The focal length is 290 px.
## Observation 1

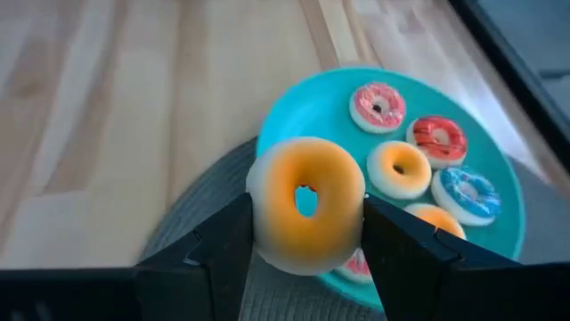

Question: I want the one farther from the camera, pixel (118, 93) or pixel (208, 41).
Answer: Pixel (208, 41).

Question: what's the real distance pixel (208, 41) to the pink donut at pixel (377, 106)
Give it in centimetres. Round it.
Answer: 18 centimetres.

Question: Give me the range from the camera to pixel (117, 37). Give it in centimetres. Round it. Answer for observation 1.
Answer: 29 centimetres.

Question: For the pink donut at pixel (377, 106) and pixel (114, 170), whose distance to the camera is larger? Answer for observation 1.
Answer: The pink donut at pixel (377, 106).

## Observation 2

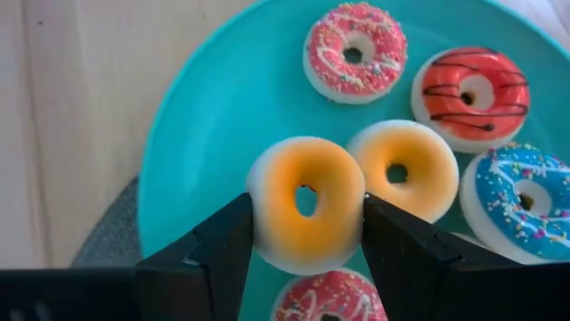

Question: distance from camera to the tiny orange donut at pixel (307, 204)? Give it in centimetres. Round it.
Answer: 12 centimetres.

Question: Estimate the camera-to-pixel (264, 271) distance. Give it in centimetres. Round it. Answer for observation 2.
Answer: 13 centimetres.

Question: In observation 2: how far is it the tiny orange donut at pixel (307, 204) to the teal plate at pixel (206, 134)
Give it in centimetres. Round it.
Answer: 6 centimetres.

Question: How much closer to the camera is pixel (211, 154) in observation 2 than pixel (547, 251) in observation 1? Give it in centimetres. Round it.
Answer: 8 centimetres.

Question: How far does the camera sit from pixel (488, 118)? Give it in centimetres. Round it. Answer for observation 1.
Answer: 29 centimetres.

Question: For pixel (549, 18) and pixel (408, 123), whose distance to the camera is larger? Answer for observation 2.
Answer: Pixel (549, 18).

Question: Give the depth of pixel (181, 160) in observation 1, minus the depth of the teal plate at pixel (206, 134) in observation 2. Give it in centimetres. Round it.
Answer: 9 centimetres.

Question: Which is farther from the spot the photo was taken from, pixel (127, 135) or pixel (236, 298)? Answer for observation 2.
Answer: Pixel (127, 135).

